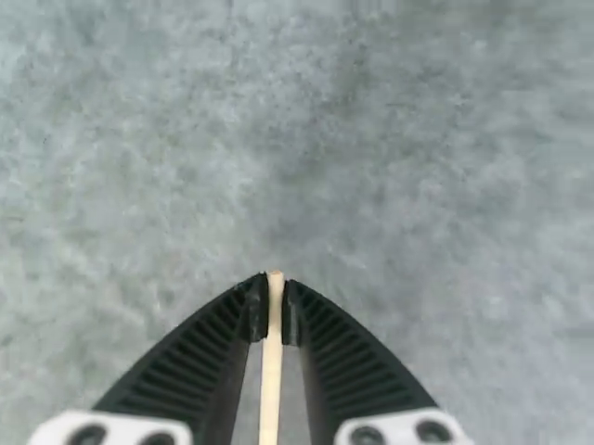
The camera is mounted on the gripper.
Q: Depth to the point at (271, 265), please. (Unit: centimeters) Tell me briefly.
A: From the viewpoint of this photo, the point at (271, 265) is 15.2 cm away.
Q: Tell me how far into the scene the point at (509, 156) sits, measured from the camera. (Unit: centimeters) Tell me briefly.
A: From the lens, the point at (509, 156) is about 14.6 cm away.
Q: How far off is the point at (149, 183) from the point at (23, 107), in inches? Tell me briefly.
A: The Euclidean distance from the point at (23, 107) to the point at (149, 183) measures 1.7 in.
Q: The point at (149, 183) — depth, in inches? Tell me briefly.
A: The point at (149, 183) sits 5.5 in from the camera.
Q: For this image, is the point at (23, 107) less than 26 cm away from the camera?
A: yep
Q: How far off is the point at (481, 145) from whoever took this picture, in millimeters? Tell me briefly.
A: The camera is separated from the point at (481, 145) by 144 mm.
